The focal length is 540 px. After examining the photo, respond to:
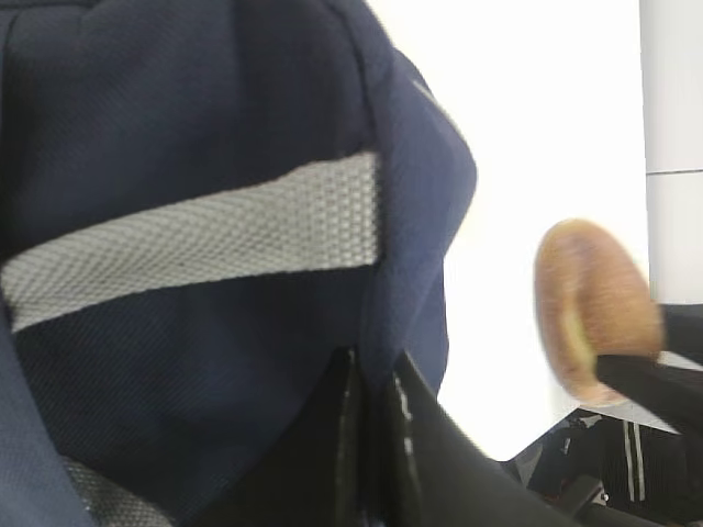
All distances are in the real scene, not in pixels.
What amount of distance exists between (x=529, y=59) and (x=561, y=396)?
0.360m

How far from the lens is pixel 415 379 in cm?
10.0

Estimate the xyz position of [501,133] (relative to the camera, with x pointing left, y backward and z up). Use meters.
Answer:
(-0.139, -0.503, 0.104)

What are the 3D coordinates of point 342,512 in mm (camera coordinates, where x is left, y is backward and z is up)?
(1, -64, -31)

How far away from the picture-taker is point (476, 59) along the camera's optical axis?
473 millimetres

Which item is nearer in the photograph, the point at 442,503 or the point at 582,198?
the point at 442,503

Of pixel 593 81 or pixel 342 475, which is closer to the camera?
pixel 342 475

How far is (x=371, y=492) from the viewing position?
98 millimetres

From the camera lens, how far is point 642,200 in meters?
0.741

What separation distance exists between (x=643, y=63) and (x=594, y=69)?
6.18 inches

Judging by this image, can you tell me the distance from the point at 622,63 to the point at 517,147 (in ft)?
0.896

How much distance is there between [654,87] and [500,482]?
2.615 ft

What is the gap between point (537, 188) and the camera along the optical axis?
55.1 cm

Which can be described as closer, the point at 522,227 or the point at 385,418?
the point at 385,418

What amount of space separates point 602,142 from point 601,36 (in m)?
0.122

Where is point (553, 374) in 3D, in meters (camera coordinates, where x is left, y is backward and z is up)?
(-0.217, -0.585, -0.139)

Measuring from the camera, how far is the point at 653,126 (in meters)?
0.734

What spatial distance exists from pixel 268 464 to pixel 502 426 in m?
0.496

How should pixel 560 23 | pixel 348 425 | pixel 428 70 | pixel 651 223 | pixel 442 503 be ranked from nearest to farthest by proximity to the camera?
pixel 442 503 < pixel 348 425 < pixel 428 70 < pixel 560 23 < pixel 651 223

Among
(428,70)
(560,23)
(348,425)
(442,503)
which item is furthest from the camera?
(560,23)

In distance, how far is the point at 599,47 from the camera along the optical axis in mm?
634

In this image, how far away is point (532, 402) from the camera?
0.557 m

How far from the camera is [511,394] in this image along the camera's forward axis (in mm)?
531
